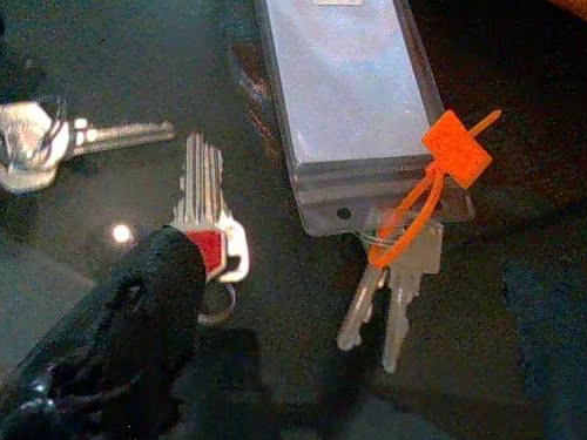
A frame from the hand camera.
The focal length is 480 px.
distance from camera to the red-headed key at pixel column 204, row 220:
5.8 inches.
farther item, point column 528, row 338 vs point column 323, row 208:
Point column 323, row 208.
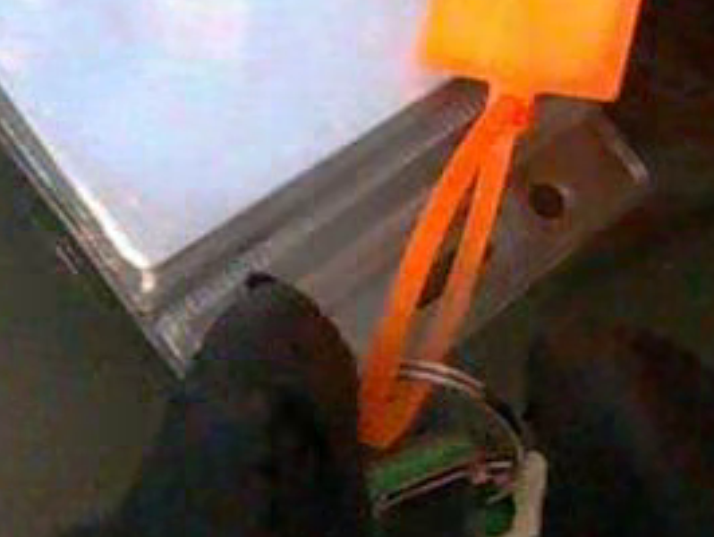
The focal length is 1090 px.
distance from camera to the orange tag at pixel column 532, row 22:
4.9 inches.
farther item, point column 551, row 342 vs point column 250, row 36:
Point column 250, row 36.
